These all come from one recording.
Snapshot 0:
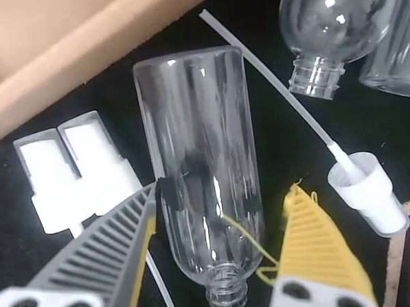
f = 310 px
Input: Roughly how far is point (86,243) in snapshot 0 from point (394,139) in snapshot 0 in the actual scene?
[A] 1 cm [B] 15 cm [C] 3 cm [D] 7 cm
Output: B
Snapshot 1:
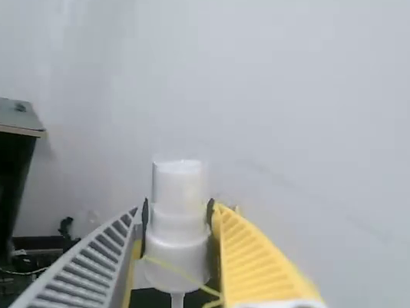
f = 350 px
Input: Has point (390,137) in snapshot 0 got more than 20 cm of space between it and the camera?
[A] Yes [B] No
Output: B
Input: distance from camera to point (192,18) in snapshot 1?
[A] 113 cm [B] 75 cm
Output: B
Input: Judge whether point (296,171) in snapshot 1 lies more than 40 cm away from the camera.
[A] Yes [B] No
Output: A
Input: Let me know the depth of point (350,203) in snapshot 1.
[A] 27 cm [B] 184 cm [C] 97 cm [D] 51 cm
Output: D
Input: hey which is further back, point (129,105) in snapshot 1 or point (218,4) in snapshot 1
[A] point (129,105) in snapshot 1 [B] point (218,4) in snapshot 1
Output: A
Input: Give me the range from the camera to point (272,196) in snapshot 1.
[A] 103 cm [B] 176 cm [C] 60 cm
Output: C
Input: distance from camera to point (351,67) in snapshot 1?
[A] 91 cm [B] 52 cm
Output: B
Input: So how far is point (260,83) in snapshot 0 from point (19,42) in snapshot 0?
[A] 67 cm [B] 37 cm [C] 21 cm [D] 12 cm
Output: D
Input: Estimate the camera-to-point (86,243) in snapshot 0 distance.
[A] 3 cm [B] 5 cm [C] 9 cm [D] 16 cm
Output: C
